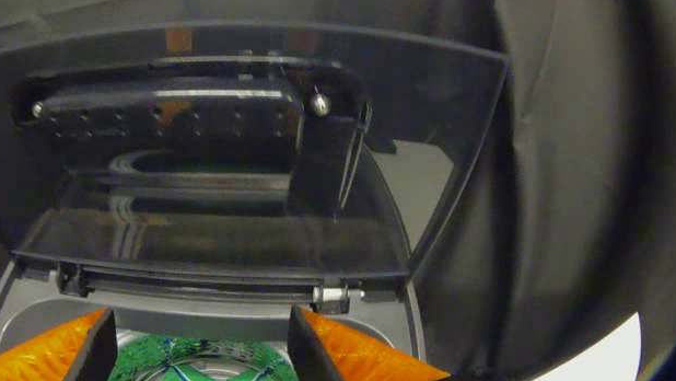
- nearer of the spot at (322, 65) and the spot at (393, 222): The spot at (322, 65).
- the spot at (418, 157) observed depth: 204 millimeters.
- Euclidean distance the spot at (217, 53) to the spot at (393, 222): 163 millimeters.
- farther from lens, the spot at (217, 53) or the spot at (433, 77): The spot at (433, 77).
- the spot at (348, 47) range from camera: 152 millimeters.
